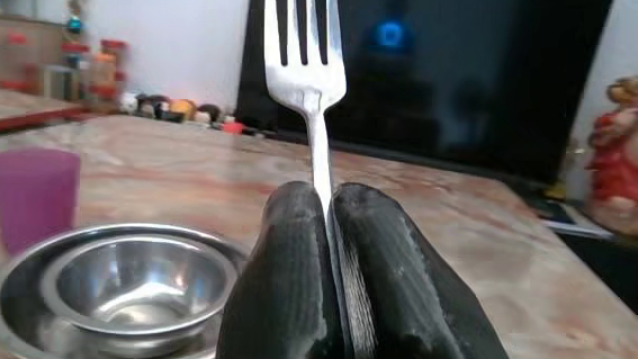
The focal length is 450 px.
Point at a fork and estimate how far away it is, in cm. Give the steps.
Pixel: (312, 87)
Opposite edges: (269, 92), (345, 84)
Size in pixels = sqrt((345 - 269)^2 + (92 - 84)^2) = 76 px
Real size: about 2.1 cm
Depth = focal length * real size / size in pixels = 450 * 2.1 / 76 = 12.4 cm
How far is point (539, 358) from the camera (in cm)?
34.3
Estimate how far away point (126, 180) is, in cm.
60.7
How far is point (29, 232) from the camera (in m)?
0.371
